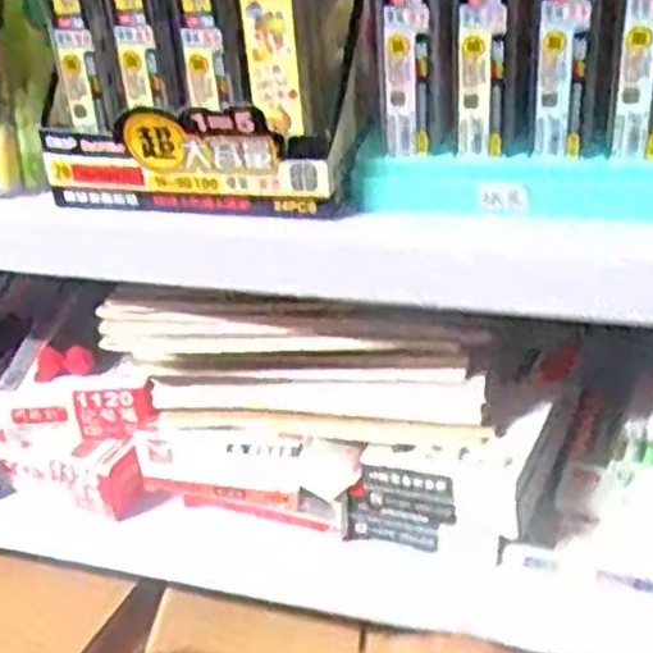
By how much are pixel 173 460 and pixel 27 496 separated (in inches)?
7.49

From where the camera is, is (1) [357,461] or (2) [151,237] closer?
(2) [151,237]

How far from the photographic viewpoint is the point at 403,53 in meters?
0.371

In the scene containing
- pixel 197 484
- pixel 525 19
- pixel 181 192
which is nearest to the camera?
pixel 525 19

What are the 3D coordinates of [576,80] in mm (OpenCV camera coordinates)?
(97, -95, 363)

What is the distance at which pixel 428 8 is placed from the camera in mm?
361

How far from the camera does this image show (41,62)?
42.1 centimetres

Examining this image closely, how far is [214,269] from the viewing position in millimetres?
443

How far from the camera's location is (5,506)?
0.638m

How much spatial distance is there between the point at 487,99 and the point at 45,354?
12.10 inches

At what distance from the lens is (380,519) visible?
500 mm

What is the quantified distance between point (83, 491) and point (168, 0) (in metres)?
0.297

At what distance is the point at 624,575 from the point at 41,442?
0.337 meters

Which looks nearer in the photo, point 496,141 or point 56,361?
point 496,141

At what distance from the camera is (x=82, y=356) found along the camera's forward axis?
53.7 centimetres

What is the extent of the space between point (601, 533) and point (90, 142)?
32.3 centimetres

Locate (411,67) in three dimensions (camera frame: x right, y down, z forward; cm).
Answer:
(3.4, -10.5, 37.4)

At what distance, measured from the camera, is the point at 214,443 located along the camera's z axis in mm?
507

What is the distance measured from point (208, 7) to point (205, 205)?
0.086 meters

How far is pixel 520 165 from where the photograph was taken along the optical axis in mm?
385

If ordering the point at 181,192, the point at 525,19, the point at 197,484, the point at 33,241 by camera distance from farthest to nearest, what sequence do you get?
1. the point at 197,484
2. the point at 33,241
3. the point at 181,192
4. the point at 525,19

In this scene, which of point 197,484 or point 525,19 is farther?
point 197,484

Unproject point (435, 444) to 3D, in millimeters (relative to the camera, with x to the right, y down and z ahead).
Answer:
(57, 62, 480)
